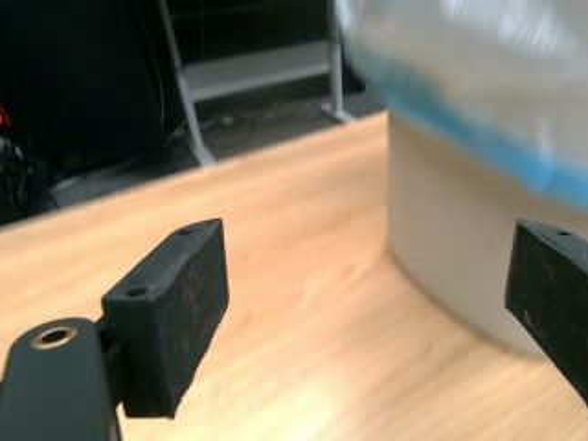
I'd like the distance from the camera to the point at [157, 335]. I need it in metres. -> Around 0.069 meters.
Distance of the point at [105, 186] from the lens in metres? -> 1.669 meters from the camera.
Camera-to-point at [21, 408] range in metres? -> Looks like 0.052 meters.
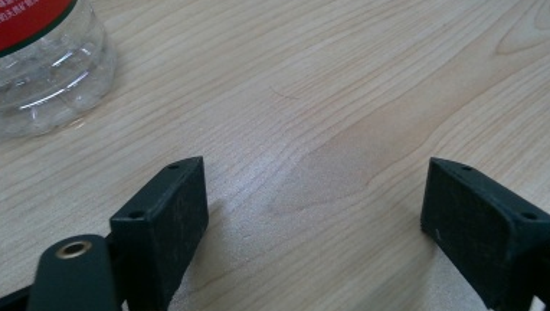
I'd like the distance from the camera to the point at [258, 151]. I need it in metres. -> Around 0.118 meters.
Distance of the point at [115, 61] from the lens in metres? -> 0.137 meters from the camera.
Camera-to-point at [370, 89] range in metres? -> Looks like 0.132 meters.
